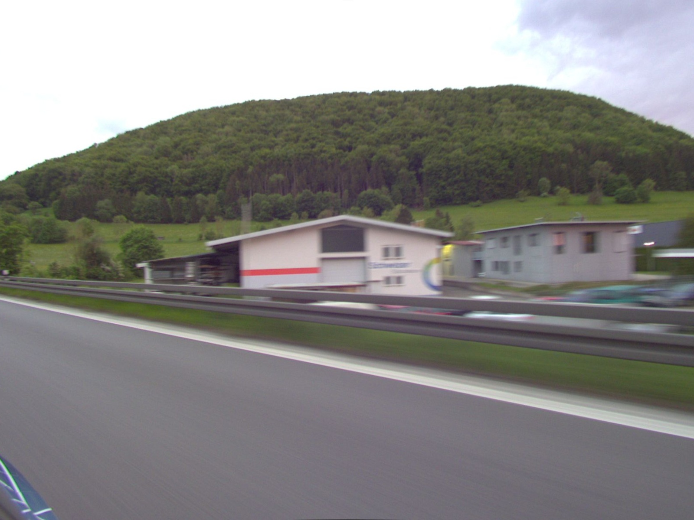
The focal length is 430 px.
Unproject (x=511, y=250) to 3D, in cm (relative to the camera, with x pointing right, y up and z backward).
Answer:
(2219, 124, -5830)

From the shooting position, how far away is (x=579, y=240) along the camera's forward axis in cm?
5077

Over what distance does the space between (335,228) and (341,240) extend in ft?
4.28

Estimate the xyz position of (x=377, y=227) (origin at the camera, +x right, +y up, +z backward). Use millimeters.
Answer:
(3155, 3339, -45135)

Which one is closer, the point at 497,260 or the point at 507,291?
the point at 507,291

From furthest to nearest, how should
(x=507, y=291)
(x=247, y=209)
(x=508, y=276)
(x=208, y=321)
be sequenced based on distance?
(x=508, y=276)
(x=507, y=291)
(x=247, y=209)
(x=208, y=321)

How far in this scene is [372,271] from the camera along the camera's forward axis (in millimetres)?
45038

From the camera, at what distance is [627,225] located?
170 feet

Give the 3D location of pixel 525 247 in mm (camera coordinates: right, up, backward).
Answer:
(22744, 1574, -55049)

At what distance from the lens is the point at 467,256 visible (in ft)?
237

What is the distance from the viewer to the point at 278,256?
43.6 metres

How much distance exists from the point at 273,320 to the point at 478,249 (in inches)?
2501

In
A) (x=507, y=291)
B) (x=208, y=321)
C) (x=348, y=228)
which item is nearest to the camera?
(x=208, y=321)

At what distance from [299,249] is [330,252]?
10.6ft

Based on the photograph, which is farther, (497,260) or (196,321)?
(497,260)

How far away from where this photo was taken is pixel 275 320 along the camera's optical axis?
360 inches

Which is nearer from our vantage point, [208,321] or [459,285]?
[208,321]

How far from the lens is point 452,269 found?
78663mm

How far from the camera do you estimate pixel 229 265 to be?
189 feet

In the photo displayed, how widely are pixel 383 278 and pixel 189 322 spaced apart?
35.5 m

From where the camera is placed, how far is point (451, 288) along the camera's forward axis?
64.5m

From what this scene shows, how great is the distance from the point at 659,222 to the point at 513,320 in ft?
303

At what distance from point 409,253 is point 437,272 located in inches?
143
